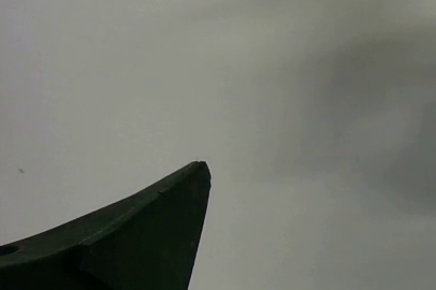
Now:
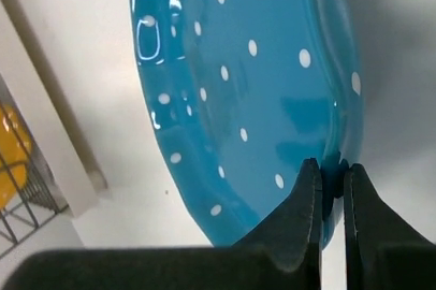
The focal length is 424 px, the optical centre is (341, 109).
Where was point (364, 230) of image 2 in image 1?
on the gripper
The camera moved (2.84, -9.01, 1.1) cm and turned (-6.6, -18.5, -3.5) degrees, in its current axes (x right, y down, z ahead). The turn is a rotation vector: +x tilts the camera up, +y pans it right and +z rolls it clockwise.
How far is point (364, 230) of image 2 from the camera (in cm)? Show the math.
Match in image 1: it moves with the camera, so can't triangulate
Estimated depth ~ 8.6 cm
